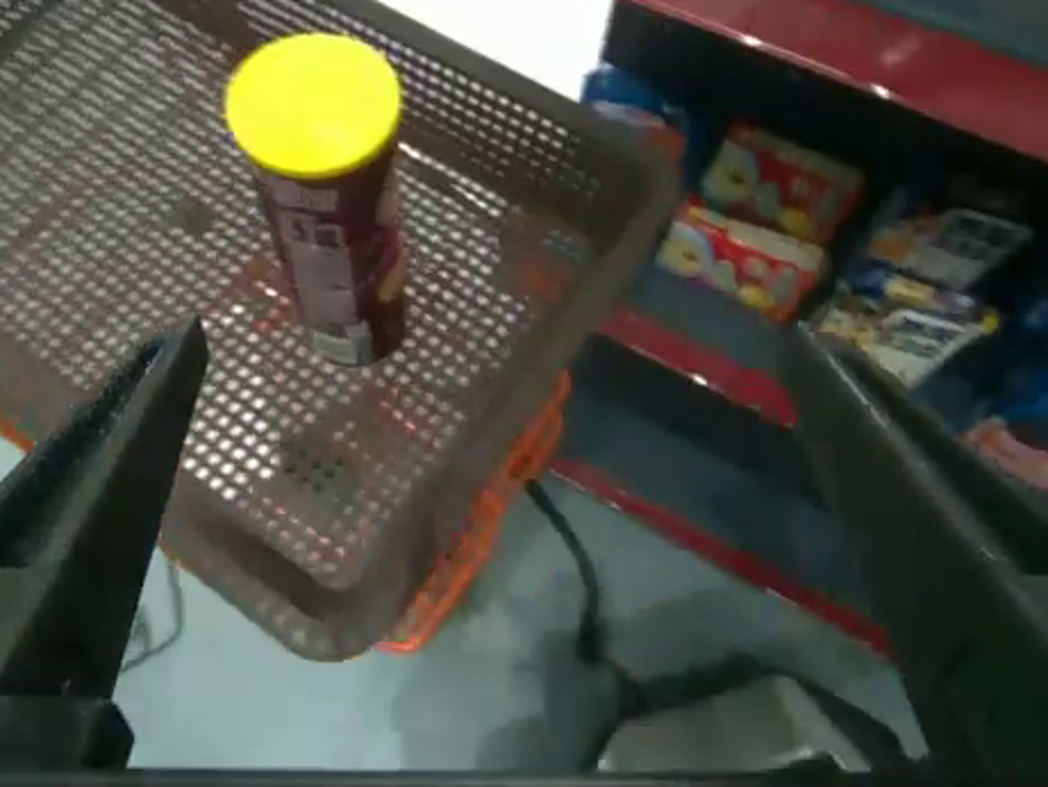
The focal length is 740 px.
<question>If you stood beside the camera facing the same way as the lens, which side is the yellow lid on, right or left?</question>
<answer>left</answer>
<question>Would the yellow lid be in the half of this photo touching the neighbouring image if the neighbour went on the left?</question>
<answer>yes</answer>
